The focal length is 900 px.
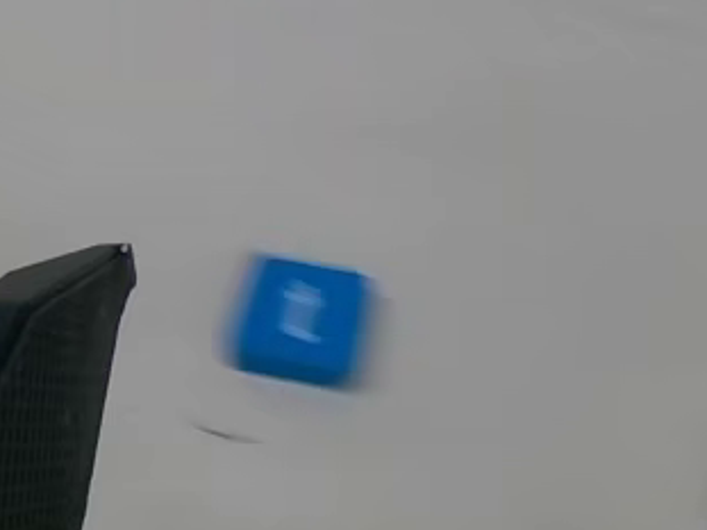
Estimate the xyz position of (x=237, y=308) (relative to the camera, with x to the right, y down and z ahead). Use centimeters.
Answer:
(-2.8, 1.0, 21.7)

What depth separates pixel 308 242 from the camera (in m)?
0.235

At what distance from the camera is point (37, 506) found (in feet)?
0.246

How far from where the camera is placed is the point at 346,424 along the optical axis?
0.662 ft

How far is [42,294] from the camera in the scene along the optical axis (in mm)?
80

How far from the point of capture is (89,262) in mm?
94

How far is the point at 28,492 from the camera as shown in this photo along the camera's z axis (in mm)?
73

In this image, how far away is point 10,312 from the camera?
75 millimetres

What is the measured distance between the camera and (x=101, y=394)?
0.095 m

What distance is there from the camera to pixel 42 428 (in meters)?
0.076
